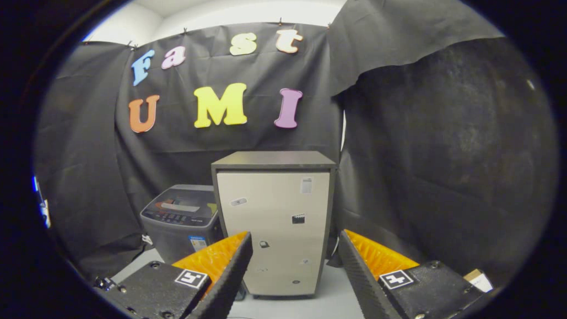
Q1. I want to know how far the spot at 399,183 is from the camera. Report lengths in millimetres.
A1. ~635mm.

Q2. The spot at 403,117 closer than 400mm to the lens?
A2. No.

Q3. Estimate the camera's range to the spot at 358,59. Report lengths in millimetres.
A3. ~723mm.

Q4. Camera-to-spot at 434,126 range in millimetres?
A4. ~425mm.

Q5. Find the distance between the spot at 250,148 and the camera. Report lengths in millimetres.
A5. ~984mm.

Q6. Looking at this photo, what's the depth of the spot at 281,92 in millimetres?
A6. ~926mm.

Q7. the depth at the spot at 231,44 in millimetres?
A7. ~830mm.

